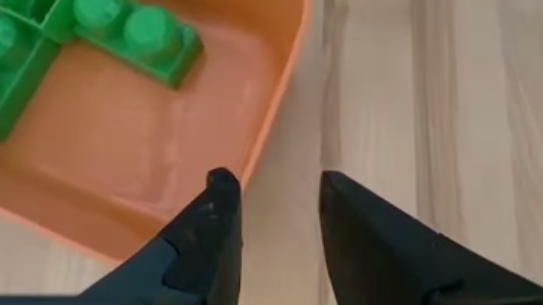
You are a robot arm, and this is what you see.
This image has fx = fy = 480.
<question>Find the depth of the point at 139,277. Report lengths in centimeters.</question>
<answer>Roughly 6.3 cm.</answer>
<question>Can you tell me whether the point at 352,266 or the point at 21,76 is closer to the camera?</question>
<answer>The point at 352,266.</answer>
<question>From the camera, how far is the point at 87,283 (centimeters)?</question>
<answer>Roughly 24.4 cm.</answer>
